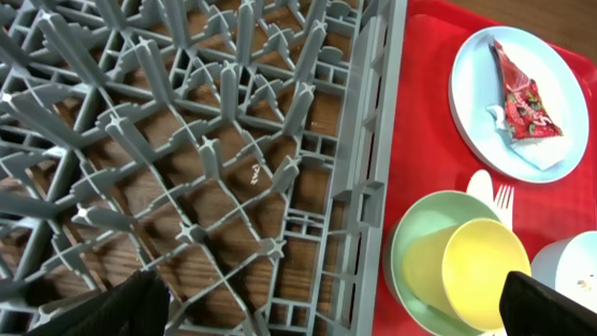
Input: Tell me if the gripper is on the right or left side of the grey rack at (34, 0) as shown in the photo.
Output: Right
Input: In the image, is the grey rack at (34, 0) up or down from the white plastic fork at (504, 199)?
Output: Up
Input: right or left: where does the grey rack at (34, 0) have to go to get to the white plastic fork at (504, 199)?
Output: Right
